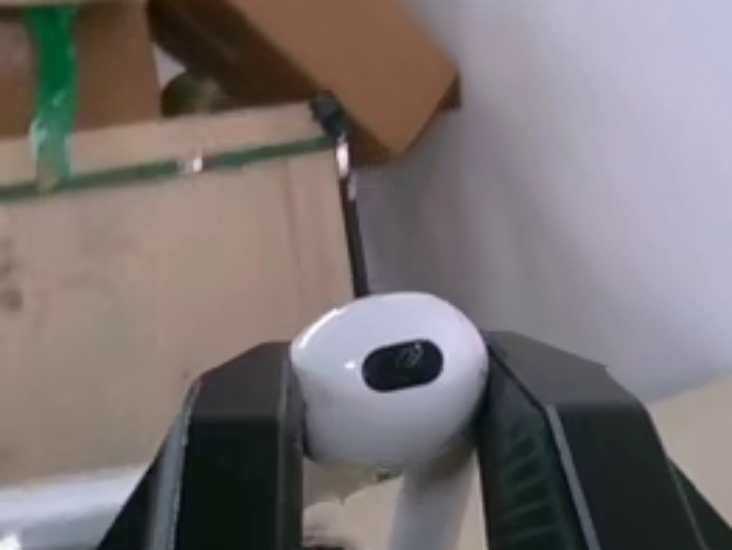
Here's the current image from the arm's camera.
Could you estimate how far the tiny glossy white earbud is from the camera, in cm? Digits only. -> 9.6
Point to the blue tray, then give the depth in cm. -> Not in this picture.
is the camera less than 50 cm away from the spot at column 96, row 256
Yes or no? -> No.
